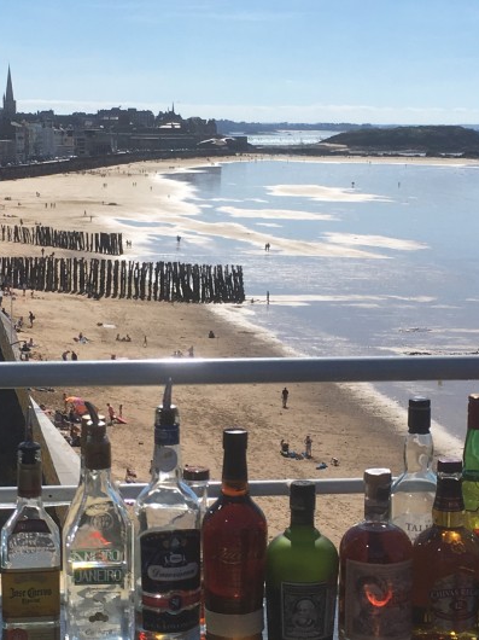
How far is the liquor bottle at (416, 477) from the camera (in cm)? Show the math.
Edge pixels: (429, 398), (411, 540)
Actual size ~ 35.3 cm
Size in pixels = sqrt((429 - 411)**2 + (540 - 398)**2) = 143 px
Focal length ~ 1160 px
Distance from the camera = focal length * actual size / size in pixels = 1160 * 35.3 / 143 = 286.3 cm
